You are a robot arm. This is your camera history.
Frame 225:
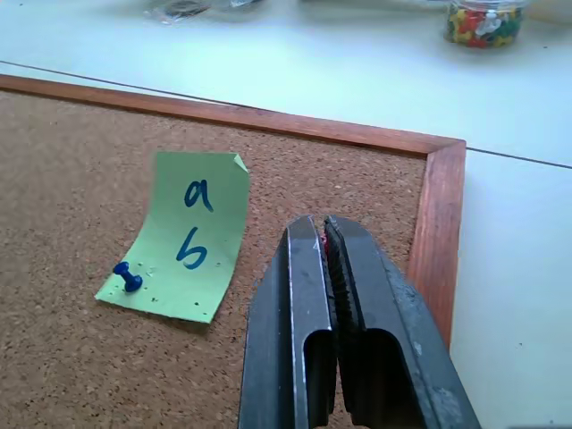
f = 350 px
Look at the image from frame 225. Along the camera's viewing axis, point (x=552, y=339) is 4.9 inches out.
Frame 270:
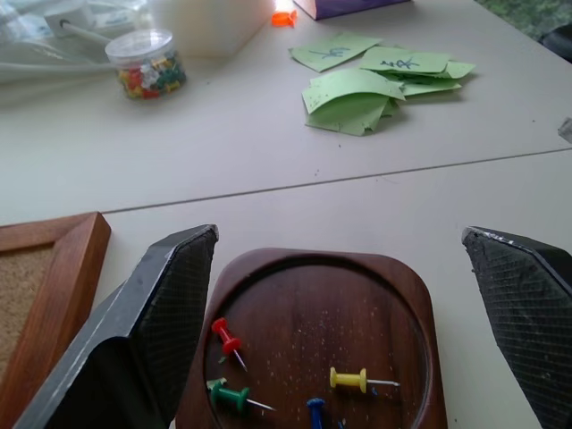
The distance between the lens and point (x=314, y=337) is 6.1 inches.
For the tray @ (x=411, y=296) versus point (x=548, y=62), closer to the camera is the tray @ (x=411, y=296).
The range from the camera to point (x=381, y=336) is 5.9 inches.
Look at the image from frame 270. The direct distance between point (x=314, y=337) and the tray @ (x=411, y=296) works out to 1.9 inches.
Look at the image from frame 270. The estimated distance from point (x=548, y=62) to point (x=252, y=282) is 13.9 inches.
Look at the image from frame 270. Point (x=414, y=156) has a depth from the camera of 9.8 inches.
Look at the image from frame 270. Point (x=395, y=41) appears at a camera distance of 15.2 inches.
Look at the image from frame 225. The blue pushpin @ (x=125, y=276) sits 5.4 inches from the camera.
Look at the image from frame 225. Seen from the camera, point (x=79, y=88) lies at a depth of 10.4 inches.
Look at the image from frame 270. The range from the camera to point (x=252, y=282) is 6.8 inches.
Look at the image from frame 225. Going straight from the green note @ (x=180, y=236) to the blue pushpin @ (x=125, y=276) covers 1.1 inches.
